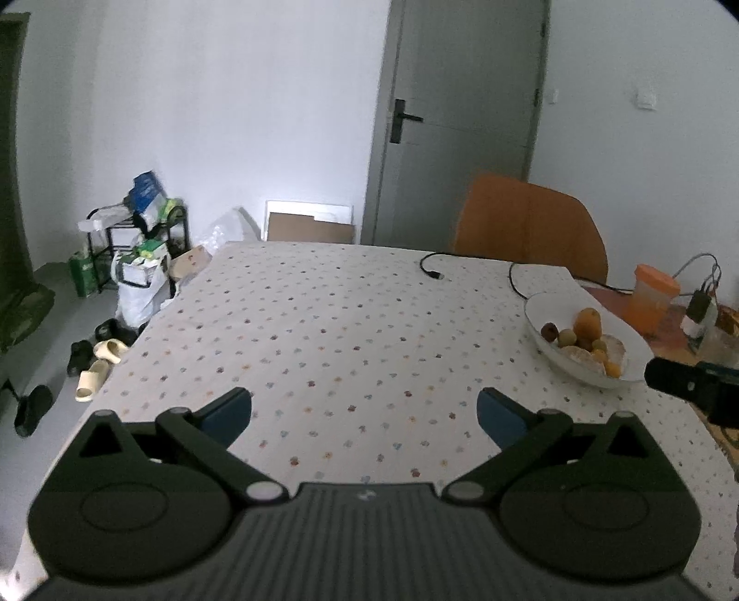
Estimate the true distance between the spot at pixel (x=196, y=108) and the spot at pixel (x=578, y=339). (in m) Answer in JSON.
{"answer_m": 1.90}
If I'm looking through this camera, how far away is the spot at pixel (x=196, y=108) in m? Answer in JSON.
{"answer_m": 1.41}
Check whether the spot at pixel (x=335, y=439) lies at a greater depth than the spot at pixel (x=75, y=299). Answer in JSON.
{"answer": false}
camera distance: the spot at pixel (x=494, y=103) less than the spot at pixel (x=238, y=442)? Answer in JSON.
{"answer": false}
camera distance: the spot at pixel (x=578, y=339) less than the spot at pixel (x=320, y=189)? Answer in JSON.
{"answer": true}
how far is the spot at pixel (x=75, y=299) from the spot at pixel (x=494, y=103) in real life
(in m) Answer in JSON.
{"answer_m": 2.64}
